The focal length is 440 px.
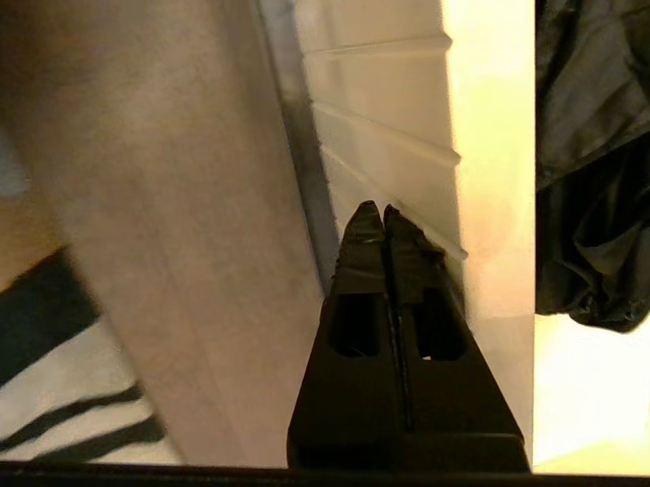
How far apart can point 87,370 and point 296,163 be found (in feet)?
1.121

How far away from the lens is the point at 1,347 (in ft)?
1.561

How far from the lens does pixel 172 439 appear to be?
0.582m

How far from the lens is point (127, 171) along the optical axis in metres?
0.453

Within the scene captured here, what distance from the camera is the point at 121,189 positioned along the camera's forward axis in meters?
0.458

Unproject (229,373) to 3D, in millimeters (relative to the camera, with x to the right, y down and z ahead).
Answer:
(-125, 168, 570)

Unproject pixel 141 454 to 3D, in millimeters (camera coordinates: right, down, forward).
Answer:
(-240, 277, 574)

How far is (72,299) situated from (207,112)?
0.825 ft

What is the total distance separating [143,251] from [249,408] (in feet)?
0.857

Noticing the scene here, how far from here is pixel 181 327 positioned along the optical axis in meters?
0.530

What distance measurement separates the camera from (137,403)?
21.58 inches

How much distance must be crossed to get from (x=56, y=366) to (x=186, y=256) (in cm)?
19.3

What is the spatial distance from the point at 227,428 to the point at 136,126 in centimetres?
40.8

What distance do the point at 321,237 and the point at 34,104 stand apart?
31.8cm

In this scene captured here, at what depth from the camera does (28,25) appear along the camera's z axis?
0.389 metres

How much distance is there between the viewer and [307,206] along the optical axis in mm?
519

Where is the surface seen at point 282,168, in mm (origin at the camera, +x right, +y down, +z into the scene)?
(-48, -85, 496)

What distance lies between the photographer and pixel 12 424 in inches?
20.04
